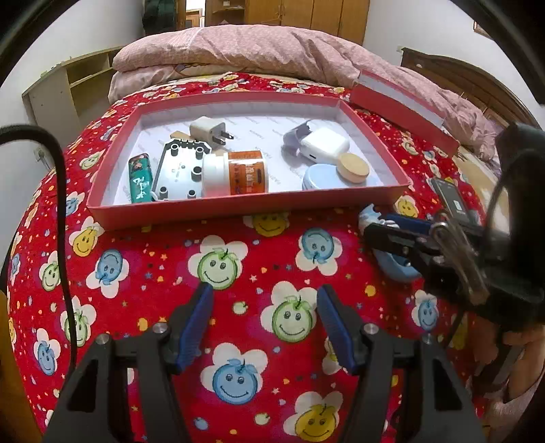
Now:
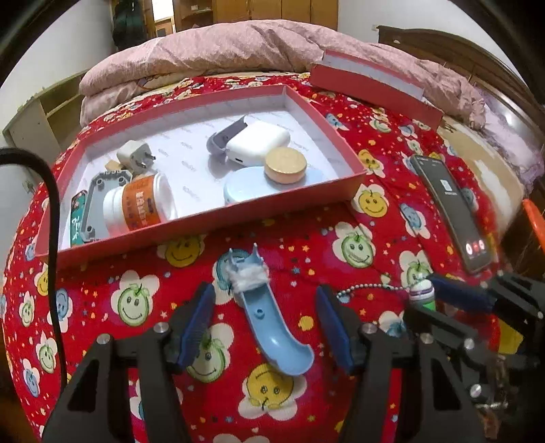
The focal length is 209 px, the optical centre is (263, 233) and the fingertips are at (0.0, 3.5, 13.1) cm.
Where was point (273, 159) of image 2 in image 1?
[346, 161]
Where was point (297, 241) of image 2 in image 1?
[359, 229]
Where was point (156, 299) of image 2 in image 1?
[245, 263]
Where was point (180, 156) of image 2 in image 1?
[252, 142]
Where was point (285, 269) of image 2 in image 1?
[353, 248]
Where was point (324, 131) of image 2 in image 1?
[374, 146]
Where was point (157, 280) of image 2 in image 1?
[245, 246]
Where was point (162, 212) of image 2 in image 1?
[267, 184]
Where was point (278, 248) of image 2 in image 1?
[347, 232]
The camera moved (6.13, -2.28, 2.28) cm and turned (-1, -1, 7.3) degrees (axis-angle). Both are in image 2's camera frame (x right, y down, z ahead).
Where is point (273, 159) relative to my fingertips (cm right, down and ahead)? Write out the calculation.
In image 1: (346, 161)
Lens distortion: too large to triangulate
Depth by eye ≈ 14.4 cm
Right of the camera ≈ 0.7 cm
Down from the camera ≈ -5.3 cm
Offset = (right, down, depth) - fingertips = (0.7, -5.3, 14.4) - (0.0, 3.5, 13.1) = (0.7, -8.8, 1.3) cm
Between the fingers? no
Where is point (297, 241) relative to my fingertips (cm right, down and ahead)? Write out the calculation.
In image 1: (359, 229)
Lens distortion: too large to triangulate
Depth by eye ≈ 14.1 cm
Right of the camera = (x - centre x) * depth / focal length = (297 - 263) * 14.1 / 209 = 2.3 cm
Down from the camera = (y - centre y) * depth / focal length = (241 - 233) * 14.1 / 209 = 0.5 cm
Offset = (right, down, depth) - fingertips = (2.3, 0.5, 14.1) - (0.0, 3.5, 13.1) = (2.3, -3.0, 1.0) cm
Between the fingers? no
